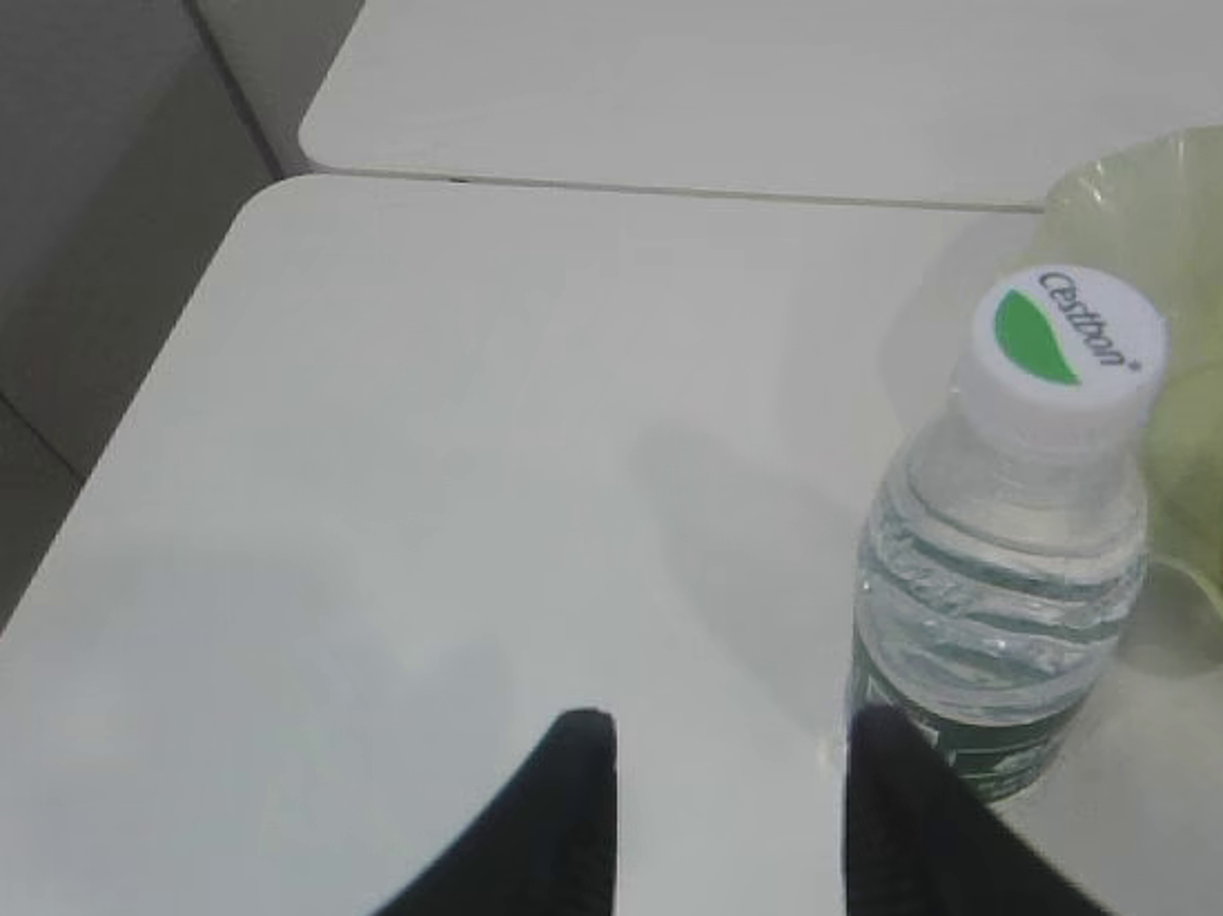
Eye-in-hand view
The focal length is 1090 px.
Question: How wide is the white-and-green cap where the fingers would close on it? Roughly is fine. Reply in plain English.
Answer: The breadth of the white-and-green cap is about 29mm.

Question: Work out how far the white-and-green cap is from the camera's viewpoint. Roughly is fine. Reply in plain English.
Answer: Relative to the camera, the white-and-green cap sits at a depth of 172mm.

